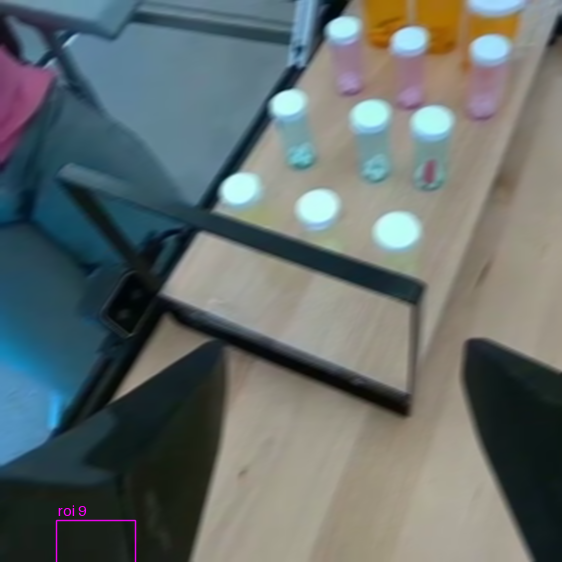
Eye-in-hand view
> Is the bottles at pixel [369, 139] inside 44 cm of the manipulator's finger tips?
Yes
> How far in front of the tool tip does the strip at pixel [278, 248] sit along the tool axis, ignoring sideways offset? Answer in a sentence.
Along where the gripper points, the separation between its tips and the strip at pixel [278, 248] is 11.6 cm.
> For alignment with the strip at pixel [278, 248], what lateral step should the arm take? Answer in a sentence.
Measured sideways from the fingers, the position of the strip at pixel [278, 248] is 2.4 cm left.
